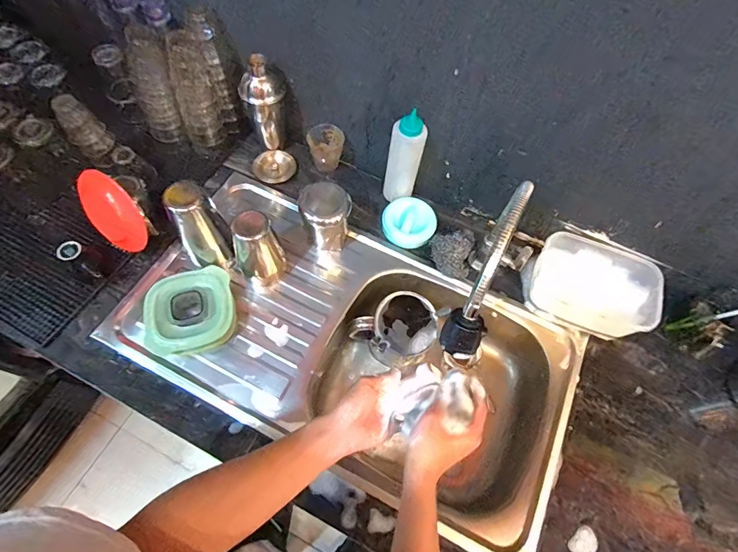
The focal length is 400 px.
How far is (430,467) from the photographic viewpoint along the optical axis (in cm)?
46.5

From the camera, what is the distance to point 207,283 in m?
0.663

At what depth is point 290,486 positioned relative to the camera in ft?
1.449

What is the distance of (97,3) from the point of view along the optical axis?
2.561ft

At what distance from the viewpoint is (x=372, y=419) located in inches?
19.91

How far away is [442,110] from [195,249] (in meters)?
0.477

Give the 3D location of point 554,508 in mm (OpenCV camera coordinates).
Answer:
(273, 343, 587)

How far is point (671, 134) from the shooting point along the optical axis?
0.534 metres

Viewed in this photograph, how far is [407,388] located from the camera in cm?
52.8

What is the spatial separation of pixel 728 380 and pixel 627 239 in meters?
0.310

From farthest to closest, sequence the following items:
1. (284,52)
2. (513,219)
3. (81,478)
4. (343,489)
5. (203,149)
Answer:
(81,478) > (203,149) > (284,52) > (343,489) > (513,219)

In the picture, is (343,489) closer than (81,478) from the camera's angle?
Yes

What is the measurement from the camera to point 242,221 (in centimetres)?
60.0

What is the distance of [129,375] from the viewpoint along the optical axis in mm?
640

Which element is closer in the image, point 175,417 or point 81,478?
point 175,417

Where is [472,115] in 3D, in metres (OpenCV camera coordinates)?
(0.168, -0.261, 0.649)

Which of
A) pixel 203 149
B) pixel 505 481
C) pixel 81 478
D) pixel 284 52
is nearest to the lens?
pixel 505 481

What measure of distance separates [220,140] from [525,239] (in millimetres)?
671

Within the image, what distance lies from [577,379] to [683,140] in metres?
0.389

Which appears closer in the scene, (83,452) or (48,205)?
(48,205)

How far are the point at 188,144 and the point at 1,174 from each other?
31.2 cm

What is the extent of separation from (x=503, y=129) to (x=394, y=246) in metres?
0.280

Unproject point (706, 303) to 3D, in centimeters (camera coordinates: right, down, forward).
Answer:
(57.7, 4.7, 68.3)
